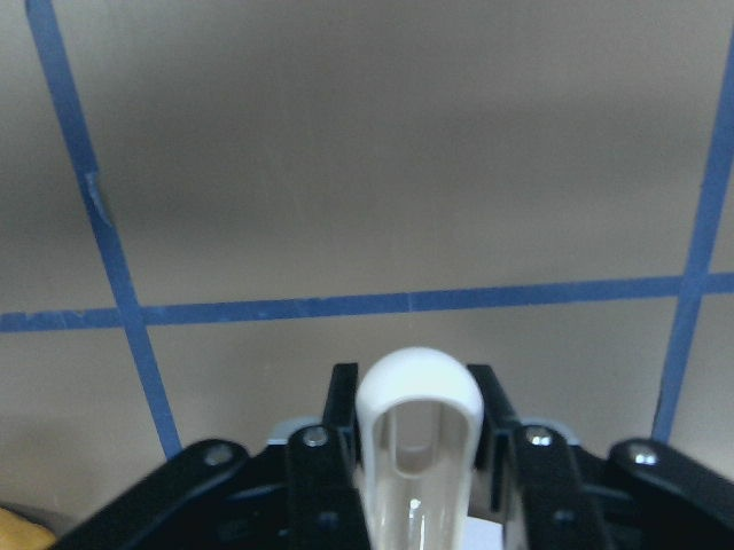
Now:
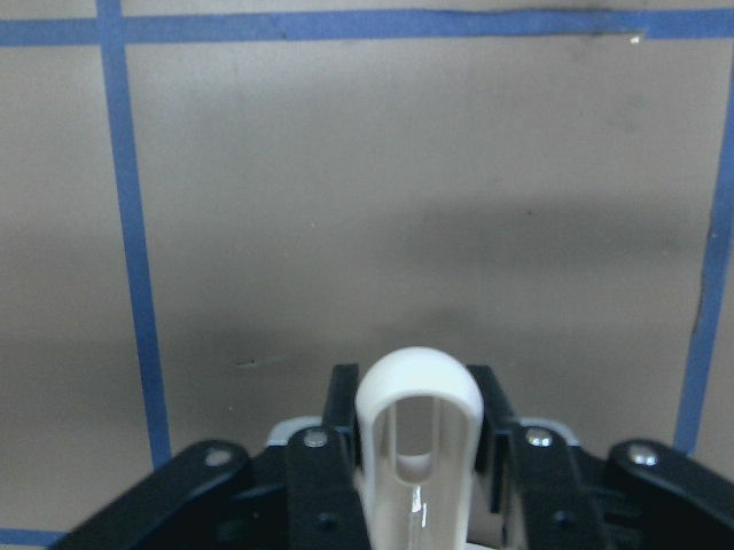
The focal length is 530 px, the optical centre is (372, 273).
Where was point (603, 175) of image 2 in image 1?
out of view
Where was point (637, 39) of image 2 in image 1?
out of view
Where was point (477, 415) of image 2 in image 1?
moved
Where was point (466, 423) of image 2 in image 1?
moved
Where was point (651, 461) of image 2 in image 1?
on the gripper
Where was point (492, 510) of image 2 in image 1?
on the gripper
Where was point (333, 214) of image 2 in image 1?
out of view
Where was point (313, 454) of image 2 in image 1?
on the gripper
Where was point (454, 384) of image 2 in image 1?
moved
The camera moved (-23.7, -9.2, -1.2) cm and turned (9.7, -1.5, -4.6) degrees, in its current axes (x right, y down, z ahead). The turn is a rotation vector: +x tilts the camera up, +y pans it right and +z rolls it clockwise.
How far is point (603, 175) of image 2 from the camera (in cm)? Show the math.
Match in image 1: out of view, so can't triangulate
Estimated depth ~ 20.6 cm
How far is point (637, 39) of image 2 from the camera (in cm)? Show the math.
Match in image 1: out of view, so can't triangulate
Estimated depth ~ 19.5 cm
